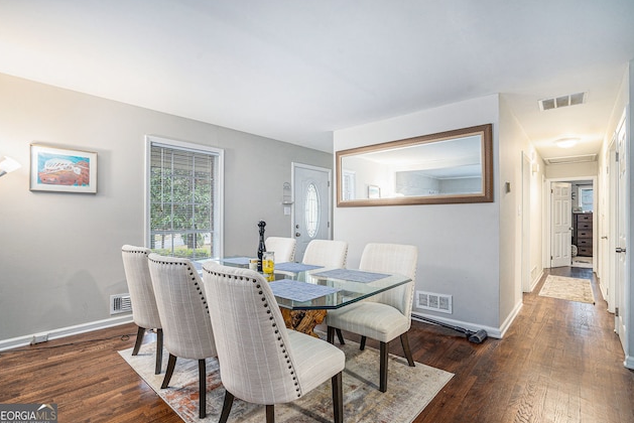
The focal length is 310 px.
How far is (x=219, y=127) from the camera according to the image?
4214 millimetres

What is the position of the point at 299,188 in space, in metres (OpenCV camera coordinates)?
(-0.29, -0.39, 5.36)

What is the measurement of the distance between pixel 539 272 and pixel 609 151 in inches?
118

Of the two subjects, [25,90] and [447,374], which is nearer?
[447,374]

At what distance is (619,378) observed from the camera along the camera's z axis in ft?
7.46

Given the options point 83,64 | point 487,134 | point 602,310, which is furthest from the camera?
point 602,310

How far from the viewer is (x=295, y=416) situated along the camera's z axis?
1.80m

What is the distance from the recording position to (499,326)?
306cm

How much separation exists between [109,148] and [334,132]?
274 centimetres

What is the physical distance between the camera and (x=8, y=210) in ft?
8.92

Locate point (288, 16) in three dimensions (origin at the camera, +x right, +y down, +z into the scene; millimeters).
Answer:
(-171, -1184, 1900)

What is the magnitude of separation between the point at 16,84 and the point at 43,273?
171 cm

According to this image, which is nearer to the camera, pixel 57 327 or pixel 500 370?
pixel 500 370

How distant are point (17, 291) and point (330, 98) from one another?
133 inches

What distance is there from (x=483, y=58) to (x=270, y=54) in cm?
162

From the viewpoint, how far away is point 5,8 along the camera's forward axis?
183 centimetres

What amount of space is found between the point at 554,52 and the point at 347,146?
2421 mm

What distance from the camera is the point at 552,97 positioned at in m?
3.12

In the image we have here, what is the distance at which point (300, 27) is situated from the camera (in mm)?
2013

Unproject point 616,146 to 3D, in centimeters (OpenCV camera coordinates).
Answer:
(297, -65, 313)

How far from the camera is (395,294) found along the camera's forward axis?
249cm

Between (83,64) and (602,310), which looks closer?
(83,64)

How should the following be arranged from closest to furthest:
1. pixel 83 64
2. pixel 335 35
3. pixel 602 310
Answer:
pixel 335 35 → pixel 83 64 → pixel 602 310
